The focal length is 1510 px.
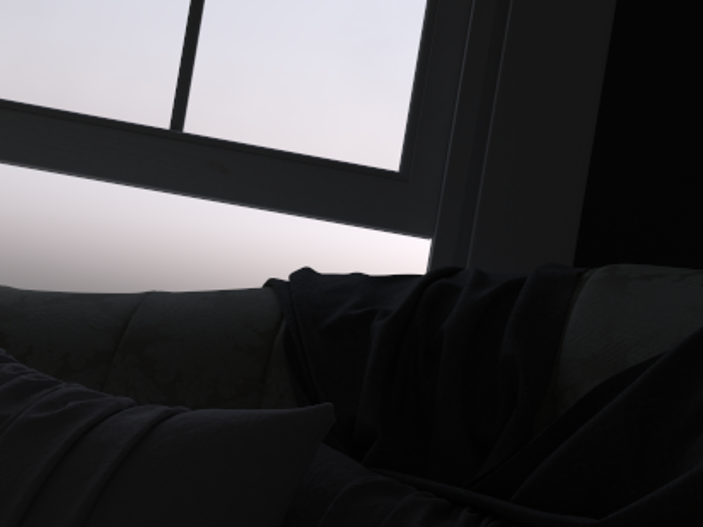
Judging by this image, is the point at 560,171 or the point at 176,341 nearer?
the point at 176,341

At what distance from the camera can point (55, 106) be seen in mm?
2699

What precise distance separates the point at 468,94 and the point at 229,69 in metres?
0.42

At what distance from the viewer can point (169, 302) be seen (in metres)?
2.15

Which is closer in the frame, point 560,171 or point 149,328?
point 149,328

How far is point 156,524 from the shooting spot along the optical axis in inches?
63.6

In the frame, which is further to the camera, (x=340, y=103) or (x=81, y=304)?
(x=340, y=103)

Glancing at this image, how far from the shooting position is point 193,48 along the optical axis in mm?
2702

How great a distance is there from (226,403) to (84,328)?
237mm

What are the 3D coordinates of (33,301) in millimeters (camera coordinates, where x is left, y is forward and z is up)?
(436, 2155, -55)

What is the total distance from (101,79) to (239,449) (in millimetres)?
1205

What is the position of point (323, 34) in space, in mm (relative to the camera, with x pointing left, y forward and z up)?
(46, 2717, 397)

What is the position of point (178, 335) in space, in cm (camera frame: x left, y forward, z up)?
(23, 207, -10)

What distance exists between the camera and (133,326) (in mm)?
2091

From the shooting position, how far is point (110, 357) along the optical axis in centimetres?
205

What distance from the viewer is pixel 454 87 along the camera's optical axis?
2.69 m

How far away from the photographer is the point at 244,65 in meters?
2.71

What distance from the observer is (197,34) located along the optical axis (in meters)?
2.71

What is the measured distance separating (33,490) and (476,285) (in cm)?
67

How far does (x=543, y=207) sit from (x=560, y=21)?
319mm

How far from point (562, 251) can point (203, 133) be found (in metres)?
0.66
